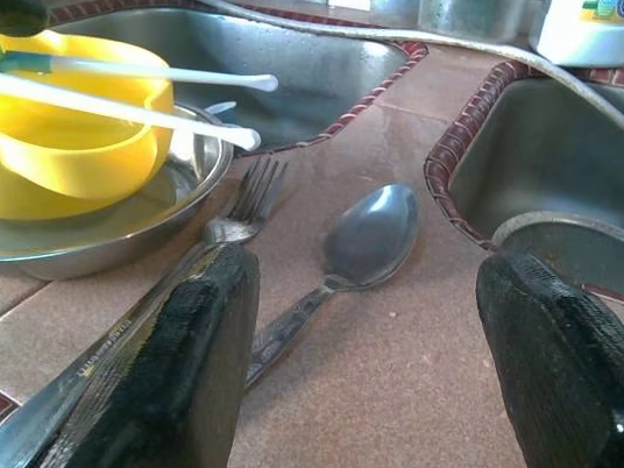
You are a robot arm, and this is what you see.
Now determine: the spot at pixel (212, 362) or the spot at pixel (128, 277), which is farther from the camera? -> spot at pixel (128, 277)
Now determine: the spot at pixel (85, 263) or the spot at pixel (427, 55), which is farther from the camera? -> spot at pixel (427, 55)
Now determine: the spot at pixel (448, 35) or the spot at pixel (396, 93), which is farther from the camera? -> spot at pixel (448, 35)
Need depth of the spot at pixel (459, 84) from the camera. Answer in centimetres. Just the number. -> 38.6
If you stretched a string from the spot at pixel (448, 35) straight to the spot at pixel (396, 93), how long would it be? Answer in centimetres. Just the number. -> 13.4
